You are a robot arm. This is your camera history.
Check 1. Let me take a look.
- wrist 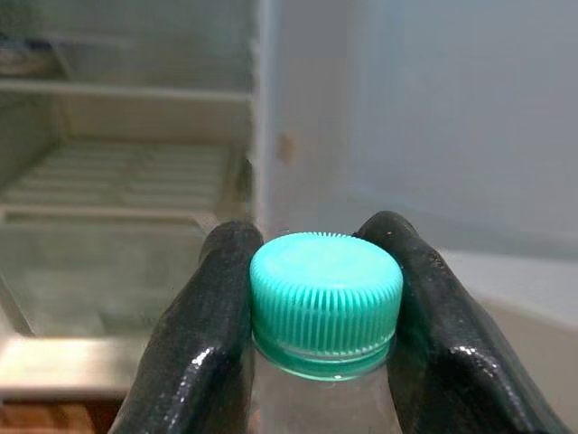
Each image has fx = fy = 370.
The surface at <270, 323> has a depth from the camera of 7 centimeters.
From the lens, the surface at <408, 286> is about 7 centimeters away.
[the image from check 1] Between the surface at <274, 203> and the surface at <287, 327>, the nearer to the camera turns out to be the surface at <287, 327>.
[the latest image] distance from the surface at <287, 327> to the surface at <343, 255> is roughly 2 centimeters
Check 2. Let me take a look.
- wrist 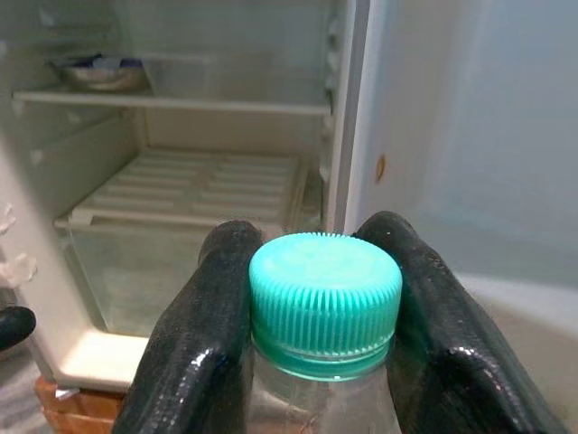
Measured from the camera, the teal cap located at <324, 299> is 6 centimeters away.
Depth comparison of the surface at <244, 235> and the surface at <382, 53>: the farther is the surface at <382, 53>.
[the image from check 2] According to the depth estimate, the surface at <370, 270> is 7 centimeters from the camera.
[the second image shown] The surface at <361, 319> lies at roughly 6 centimeters from the camera.
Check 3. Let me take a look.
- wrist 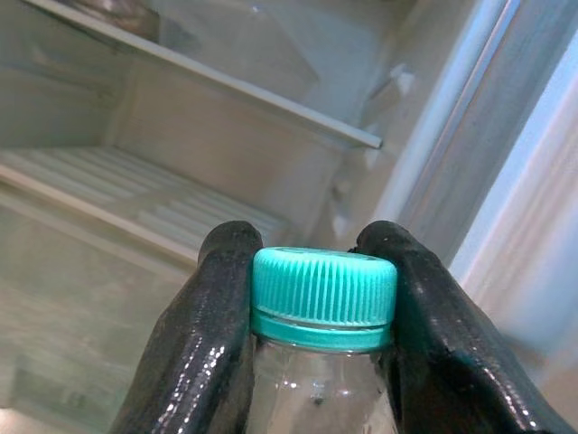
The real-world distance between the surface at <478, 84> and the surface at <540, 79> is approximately 5 centimeters.
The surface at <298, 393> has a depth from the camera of 7 centimeters.
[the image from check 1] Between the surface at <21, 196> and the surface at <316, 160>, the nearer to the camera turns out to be the surface at <316, 160>.
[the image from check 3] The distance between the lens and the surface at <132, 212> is 37 centimeters.
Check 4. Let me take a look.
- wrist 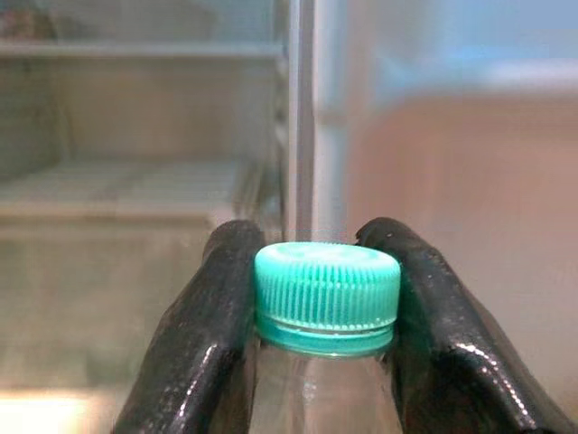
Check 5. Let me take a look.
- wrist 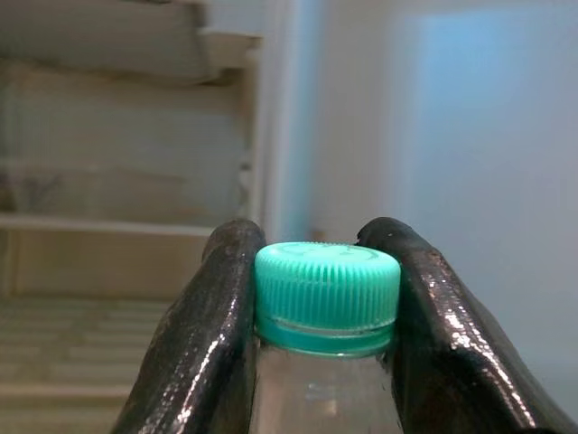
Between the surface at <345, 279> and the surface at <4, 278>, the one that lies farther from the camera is the surface at <4, 278>.
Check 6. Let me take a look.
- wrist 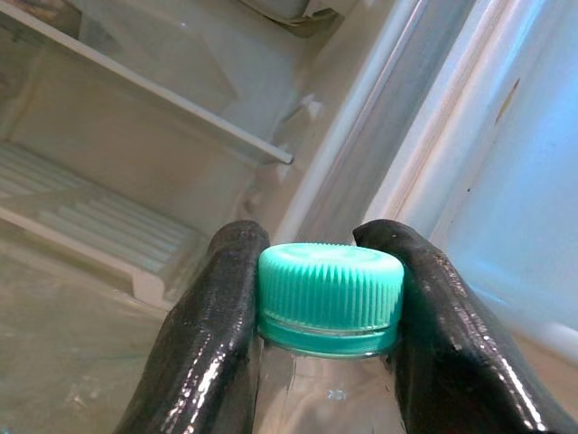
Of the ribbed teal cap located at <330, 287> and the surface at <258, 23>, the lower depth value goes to the ribbed teal cap located at <330, 287>.
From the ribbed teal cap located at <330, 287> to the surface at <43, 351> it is 39 centimeters.
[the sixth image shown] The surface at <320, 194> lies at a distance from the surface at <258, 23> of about 42 centimeters.
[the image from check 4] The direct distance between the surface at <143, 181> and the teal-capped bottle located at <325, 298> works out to 44 centimeters.
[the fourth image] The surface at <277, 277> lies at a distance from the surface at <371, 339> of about 2 centimeters.
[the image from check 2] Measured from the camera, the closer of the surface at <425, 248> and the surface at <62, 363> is the surface at <425, 248>.
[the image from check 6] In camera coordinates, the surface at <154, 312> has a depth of 35 centimeters.
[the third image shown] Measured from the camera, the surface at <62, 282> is 37 centimeters away.
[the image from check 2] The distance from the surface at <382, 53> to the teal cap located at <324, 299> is 14 centimeters.
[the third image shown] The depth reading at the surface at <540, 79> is 15 centimeters.
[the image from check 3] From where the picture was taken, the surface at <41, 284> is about 38 centimeters away.
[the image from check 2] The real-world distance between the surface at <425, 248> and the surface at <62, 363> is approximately 71 centimeters.
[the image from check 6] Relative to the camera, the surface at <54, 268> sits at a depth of 34 centimeters.
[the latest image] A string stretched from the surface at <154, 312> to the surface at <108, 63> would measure 24 centimeters.
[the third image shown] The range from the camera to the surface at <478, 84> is 19 centimeters.
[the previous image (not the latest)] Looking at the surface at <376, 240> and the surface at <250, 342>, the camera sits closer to the surface at <250, 342>.
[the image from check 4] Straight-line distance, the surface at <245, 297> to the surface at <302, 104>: 21 centimeters.
